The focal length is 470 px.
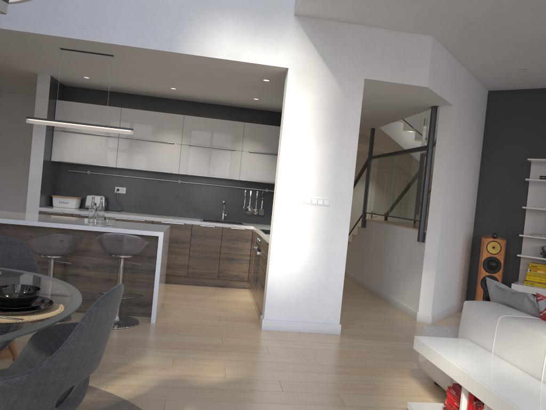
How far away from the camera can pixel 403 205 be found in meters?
6.10

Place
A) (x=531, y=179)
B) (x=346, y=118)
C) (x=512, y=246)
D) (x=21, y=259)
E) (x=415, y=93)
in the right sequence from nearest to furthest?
(x=21, y=259)
(x=346, y=118)
(x=415, y=93)
(x=531, y=179)
(x=512, y=246)

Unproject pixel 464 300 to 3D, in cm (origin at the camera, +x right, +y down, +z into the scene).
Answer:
(262, 131, 649)

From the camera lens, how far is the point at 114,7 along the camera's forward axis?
167 inches

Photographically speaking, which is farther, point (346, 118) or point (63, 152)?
point (63, 152)

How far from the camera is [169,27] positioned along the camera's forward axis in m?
4.31

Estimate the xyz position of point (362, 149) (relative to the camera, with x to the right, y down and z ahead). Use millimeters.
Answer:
(2001, -1241, 10529)

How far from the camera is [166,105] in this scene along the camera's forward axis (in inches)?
262

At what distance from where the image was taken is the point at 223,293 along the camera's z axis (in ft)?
19.4

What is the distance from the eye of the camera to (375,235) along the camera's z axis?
7107mm

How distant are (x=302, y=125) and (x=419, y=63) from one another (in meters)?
1.34

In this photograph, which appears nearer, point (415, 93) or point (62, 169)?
point (415, 93)

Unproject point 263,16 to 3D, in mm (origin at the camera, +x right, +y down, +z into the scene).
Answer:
(-92, -1764, 4426)

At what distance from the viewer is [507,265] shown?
246 inches

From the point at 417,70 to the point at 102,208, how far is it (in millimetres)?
3378

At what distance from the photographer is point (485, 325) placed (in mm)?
2863

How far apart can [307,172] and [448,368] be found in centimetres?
240

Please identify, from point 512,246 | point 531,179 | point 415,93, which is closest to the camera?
point 415,93

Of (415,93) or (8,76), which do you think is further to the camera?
(8,76)

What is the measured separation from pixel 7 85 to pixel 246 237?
417cm

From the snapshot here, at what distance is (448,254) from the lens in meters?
5.71

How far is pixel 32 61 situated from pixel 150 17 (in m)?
1.83

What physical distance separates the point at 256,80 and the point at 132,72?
4.68ft
